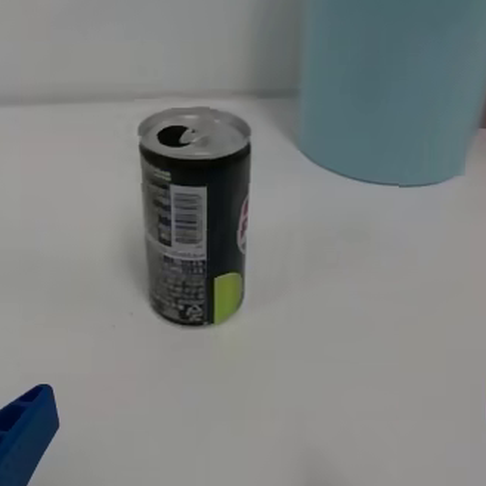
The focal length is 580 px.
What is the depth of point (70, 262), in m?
0.346
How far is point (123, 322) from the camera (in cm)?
30.4
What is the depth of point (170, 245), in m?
0.277
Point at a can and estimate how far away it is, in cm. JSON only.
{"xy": [195, 179], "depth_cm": 25.4}
